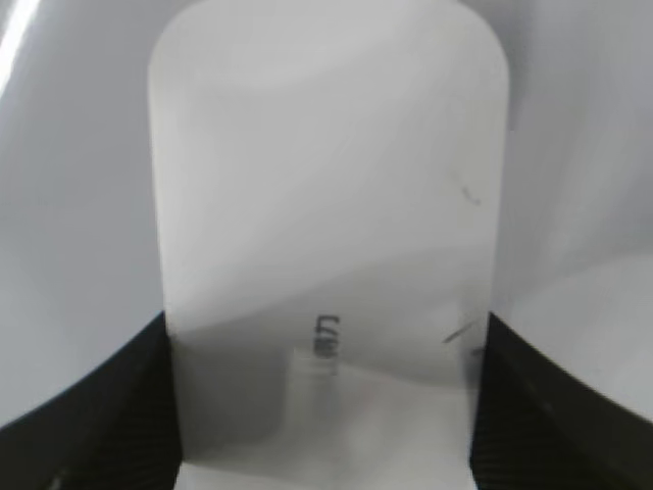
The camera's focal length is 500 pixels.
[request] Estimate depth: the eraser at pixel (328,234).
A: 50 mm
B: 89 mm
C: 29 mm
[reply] B
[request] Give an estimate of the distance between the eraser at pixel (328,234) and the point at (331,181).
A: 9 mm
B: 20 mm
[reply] A
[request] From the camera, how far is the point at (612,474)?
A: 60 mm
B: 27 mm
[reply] A
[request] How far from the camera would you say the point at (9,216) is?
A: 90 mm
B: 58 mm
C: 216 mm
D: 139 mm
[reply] D
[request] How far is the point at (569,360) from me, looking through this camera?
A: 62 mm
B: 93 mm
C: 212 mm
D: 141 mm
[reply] D
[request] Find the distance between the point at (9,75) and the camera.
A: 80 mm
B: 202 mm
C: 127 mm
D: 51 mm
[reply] C
